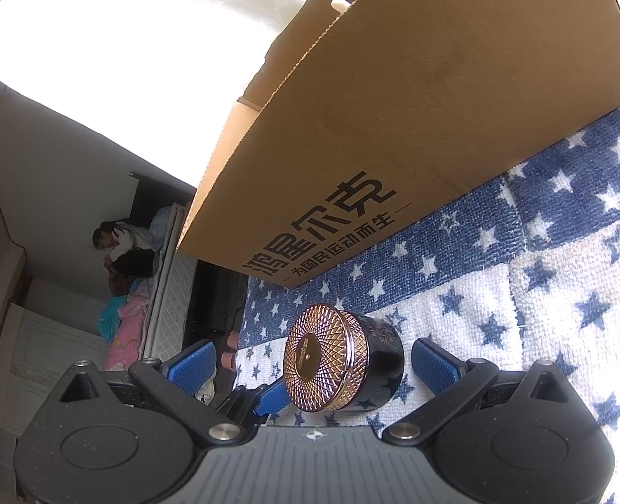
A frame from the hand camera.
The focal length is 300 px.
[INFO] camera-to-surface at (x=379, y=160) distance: 13.7 cm.
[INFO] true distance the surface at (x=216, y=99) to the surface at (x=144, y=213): 206.3 cm.
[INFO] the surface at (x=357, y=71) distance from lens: 9.6 cm.
